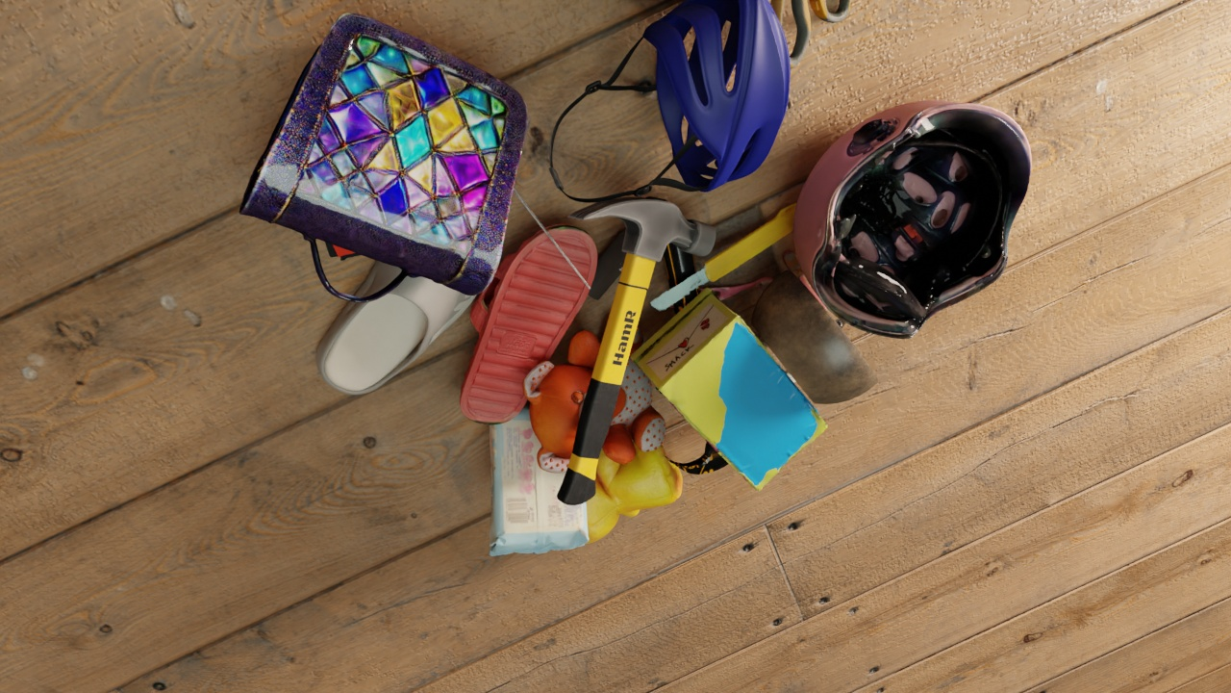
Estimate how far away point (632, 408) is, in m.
0.934
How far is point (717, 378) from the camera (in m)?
0.959
